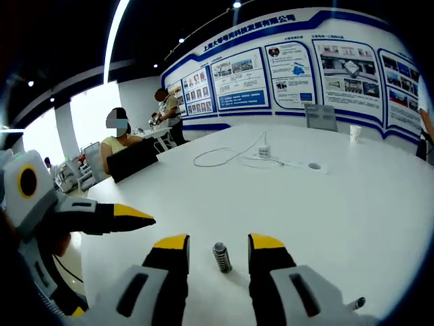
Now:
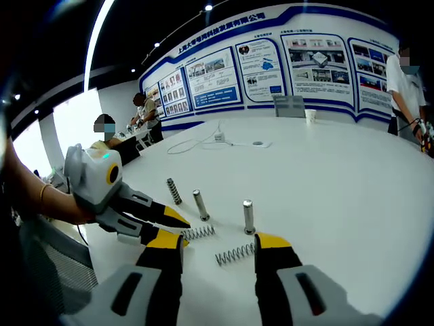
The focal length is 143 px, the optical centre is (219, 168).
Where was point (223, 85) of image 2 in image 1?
[250, 88]
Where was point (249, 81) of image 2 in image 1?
[278, 86]
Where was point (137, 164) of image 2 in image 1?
[154, 172]
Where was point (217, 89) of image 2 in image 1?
[244, 91]
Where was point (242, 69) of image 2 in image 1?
[271, 72]
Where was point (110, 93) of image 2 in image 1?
[131, 87]
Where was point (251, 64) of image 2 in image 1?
[281, 68]
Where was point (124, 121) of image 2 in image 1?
[145, 116]
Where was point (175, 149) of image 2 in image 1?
[204, 160]
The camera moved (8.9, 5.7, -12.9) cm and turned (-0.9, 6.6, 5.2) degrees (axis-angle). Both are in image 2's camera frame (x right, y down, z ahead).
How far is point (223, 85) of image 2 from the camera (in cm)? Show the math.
Match in image 1: (250, 88)
Lens distortion: too large to triangulate
Depth: about 225.6 cm
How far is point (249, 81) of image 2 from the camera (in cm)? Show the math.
Match in image 1: (278, 86)
Lens distortion: too large to triangulate
Depth: about 195.3 cm
